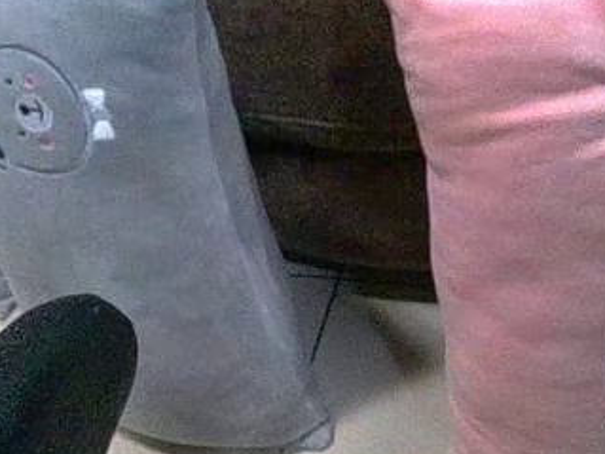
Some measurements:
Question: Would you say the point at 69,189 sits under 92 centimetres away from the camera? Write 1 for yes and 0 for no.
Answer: 1

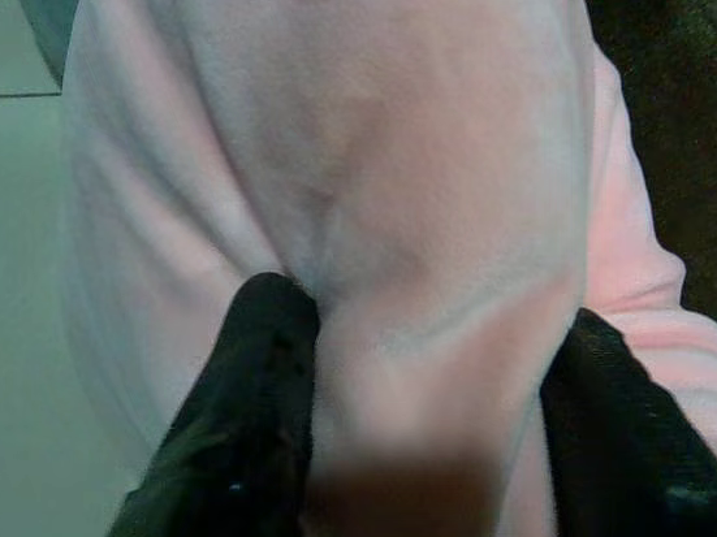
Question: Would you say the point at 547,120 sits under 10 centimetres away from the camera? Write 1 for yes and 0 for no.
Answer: 1

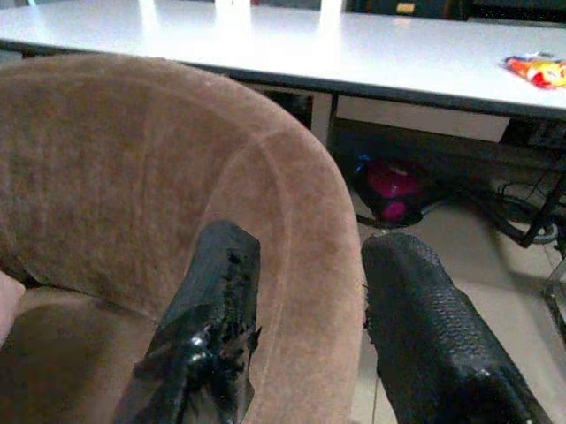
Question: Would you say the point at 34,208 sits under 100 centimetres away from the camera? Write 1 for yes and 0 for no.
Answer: 1

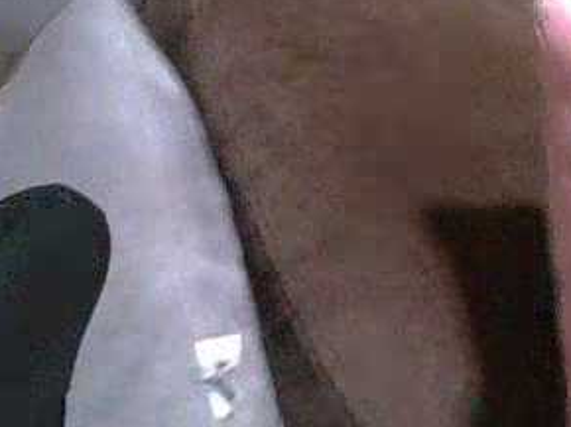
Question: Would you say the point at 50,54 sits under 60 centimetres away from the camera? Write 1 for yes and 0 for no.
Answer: 1

